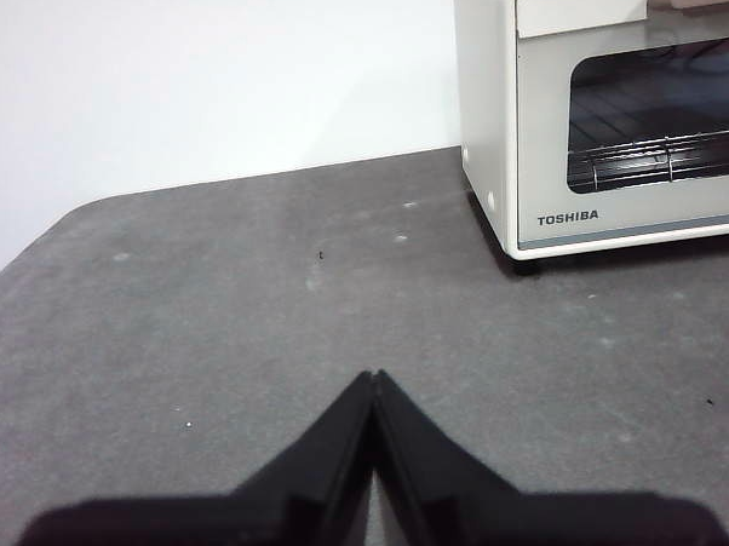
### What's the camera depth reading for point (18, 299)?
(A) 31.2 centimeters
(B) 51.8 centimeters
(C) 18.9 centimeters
(B) 51.8 centimeters

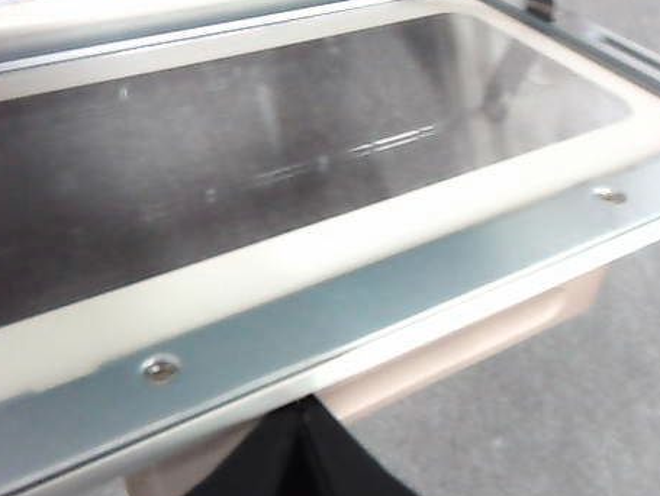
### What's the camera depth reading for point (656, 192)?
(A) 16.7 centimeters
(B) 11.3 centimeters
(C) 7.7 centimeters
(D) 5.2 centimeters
(A) 16.7 centimeters

